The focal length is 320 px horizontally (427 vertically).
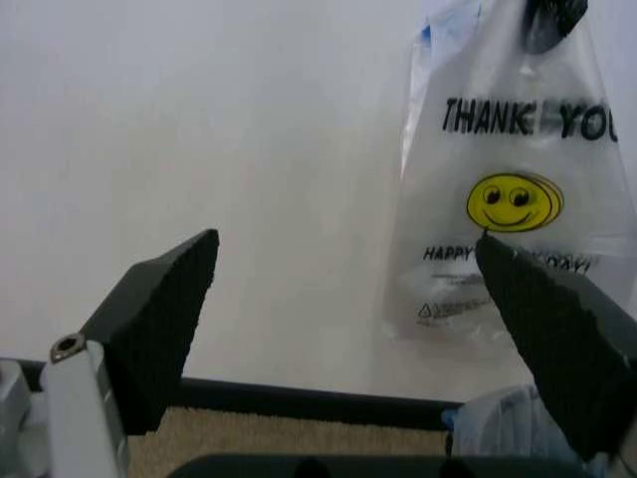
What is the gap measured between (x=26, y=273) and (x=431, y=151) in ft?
2.006

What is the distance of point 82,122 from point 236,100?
209 millimetres

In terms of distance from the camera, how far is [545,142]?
0.407m

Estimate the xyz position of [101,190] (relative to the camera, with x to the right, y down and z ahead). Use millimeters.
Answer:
(-310, -52, 455)

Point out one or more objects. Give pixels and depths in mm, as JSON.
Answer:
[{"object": "bag", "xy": [508, 198], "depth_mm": 432}]

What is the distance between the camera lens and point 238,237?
0.480 metres

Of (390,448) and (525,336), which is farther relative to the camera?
(390,448)

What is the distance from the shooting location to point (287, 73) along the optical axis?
40.8 centimetres

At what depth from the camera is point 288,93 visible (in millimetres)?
416

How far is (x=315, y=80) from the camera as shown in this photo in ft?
1.347

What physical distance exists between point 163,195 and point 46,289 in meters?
0.240

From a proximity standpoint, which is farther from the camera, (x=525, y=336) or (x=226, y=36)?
(x=226, y=36)

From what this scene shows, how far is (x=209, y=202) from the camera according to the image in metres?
0.463

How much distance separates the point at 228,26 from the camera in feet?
1.279

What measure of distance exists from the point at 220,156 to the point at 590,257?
0.501 metres

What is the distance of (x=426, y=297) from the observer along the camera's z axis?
17.43 inches

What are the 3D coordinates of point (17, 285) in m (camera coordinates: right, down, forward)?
(-0.474, 0.054, 0.501)
